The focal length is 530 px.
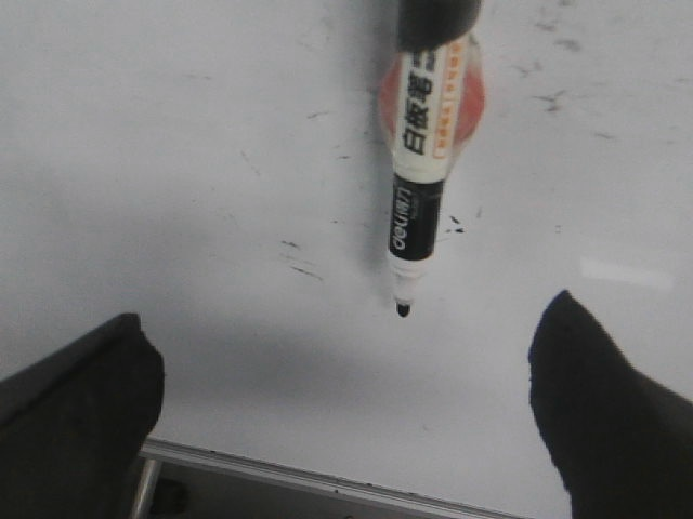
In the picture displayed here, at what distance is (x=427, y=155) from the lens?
0.505 feet

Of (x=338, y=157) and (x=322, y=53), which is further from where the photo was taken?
(x=338, y=157)

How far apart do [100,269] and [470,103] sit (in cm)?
18.2

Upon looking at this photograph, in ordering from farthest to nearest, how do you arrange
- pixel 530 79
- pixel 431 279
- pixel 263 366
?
pixel 263 366 → pixel 431 279 → pixel 530 79

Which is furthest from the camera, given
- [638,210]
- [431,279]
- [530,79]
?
[431,279]

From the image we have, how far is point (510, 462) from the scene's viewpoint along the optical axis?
27.5cm

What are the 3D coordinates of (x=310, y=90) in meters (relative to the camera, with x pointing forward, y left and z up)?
(0.177, 0.012, 0.049)

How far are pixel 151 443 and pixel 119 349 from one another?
0.907 ft

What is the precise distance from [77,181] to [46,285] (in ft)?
0.232

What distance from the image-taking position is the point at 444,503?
30.2 cm

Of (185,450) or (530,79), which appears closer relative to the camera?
(530,79)

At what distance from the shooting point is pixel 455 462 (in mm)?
284

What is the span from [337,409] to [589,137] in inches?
7.18

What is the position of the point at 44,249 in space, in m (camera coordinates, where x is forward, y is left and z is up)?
(0.242, 0.136, -0.006)

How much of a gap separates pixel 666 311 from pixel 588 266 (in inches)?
1.47

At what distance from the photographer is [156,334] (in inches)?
10.54

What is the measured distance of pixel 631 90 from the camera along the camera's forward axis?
16.2 centimetres

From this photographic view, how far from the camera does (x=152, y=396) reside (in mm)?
94

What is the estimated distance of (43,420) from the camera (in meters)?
0.070

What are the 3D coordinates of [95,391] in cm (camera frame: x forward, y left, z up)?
(8.0, 3.8, -2.3)

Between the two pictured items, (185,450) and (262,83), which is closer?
(262,83)

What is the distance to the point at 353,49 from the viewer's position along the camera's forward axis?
0.549 feet
